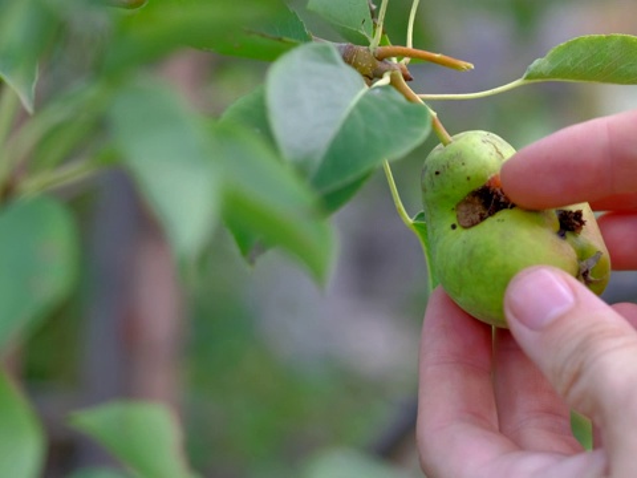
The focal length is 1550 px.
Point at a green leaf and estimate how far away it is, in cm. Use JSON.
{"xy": [169, 162], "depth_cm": 25.3}
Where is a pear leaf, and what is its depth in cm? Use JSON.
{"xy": [337, 118], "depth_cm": 31.1}
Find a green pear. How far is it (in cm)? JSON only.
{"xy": [498, 229], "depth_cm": 38.5}
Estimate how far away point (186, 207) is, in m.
0.25
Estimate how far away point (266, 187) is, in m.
0.26
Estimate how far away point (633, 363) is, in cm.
35.7
